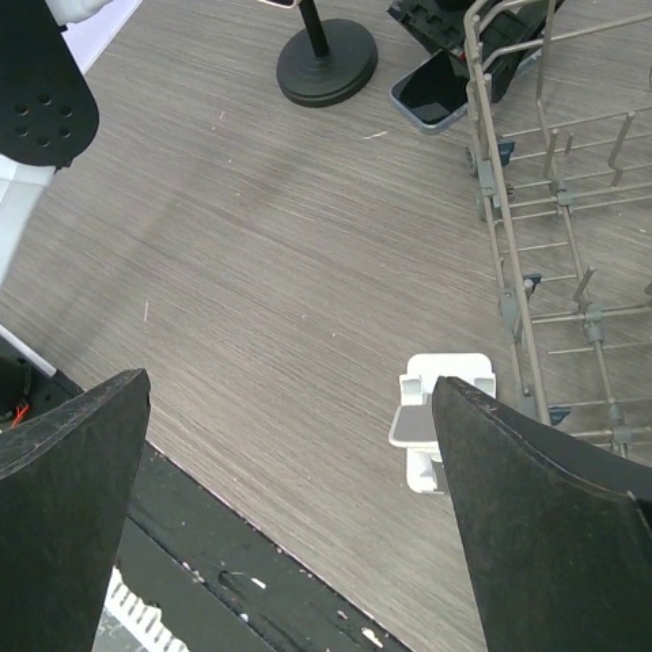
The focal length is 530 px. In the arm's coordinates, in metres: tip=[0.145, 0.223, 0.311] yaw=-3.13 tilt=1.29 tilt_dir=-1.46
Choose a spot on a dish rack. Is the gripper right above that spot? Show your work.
Dish rack: pixel (602, 207)
Where the gripper would land: (413, 491)
Offset right in the picture ≈ 0.175 m
Offset up in the picture ≈ 0.225 m
Picture right, in the arm's axes = (cos(yaw), sin(yaw)) = (cos(-3.13), sin(-3.13)) = (-1.000, -0.012)
Picture up, in the arm's axes = (-sin(yaw), cos(yaw)) = (0.012, -1.000)
Move = offset right * picture right + offset up * picture up = 0.175 * (-1.000, -0.012) + 0.225 * (0.012, -1.000) = (-0.172, -0.227) m
New position = tip + move = (0.145, 0.223) + (-0.172, -0.227) = (-0.027, -0.004) m
Distance to move = sqrt((-0.172)^2 + (-0.227)^2) = 0.285 m
Lined up (within 0.02 m)? 0.285 >= 0.02, so no
